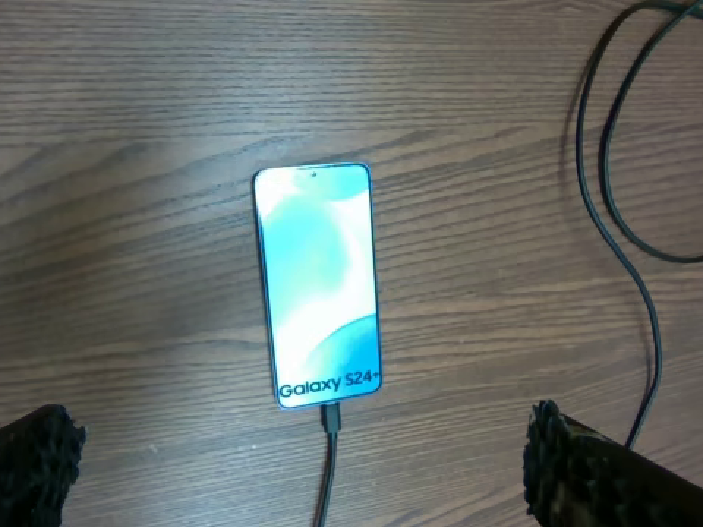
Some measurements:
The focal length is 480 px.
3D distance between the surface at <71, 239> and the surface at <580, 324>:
0.378 metres
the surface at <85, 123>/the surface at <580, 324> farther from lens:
the surface at <580, 324>
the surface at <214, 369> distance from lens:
0.302 metres
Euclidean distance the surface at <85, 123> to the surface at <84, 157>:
0.019 metres
